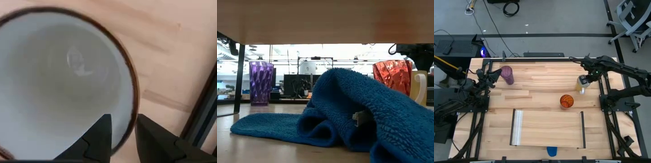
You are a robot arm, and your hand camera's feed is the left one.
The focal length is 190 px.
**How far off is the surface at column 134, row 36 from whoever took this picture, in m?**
0.214 meters.

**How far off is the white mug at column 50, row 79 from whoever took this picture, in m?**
0.208 meters.

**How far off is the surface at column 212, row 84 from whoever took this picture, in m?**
0.224 meters.

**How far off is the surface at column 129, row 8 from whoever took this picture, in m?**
0.207 meters.

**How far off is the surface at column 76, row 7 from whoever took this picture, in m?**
0.205 meters.

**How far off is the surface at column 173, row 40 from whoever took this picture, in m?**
0.217 meters.

